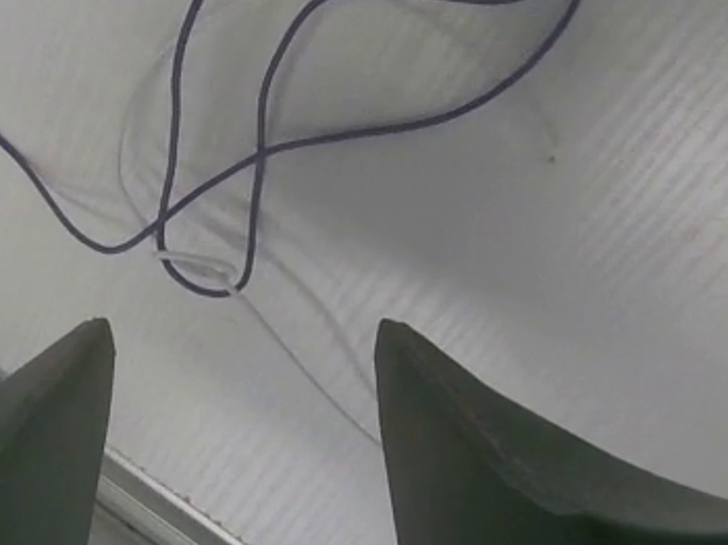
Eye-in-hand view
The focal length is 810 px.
Out of the point at 294,425 and the point at 627,236, which is closer in? Return JSON.
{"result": "point at 627,236"}
how far the point at 693,283 from the point at 627,236
Report lengths in millimeters. Return JSON.
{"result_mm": 18}
What's the camera's distance to the point at 379,464 (millimeters)? Return JSON.
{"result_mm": 220}
What's the as-the-crow-flies distance from the point at 184,55 to the point at 379,464 (millimeters)? Return JSON.
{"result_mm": 118}
